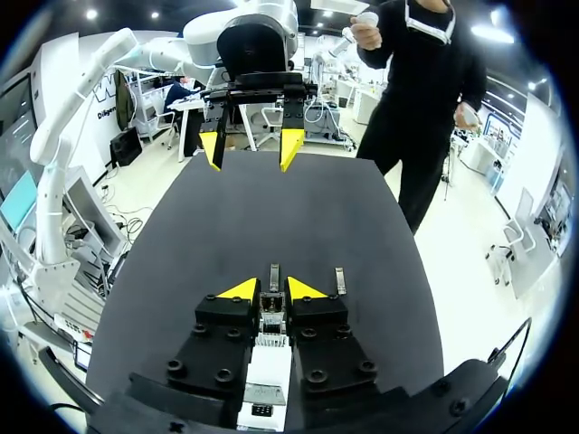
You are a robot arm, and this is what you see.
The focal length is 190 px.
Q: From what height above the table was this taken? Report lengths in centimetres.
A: 31.1 cm
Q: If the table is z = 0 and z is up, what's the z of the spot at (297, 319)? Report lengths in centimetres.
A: 22.7 cm
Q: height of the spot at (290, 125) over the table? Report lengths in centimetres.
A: 25.1 cm
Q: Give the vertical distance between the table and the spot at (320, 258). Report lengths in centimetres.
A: 0.0 cm
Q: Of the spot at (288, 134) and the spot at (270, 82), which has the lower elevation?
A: the spot at (288, 134)
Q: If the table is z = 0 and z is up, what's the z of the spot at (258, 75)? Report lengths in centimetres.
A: 29.7 cm
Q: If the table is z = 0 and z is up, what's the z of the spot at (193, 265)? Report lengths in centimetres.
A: 0.0 cm
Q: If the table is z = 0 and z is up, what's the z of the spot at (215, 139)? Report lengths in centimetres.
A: 24.1 cm
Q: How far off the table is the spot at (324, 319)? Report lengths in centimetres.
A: 22.6 cm
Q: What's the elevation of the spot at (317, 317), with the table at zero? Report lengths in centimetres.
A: 22.7 cm
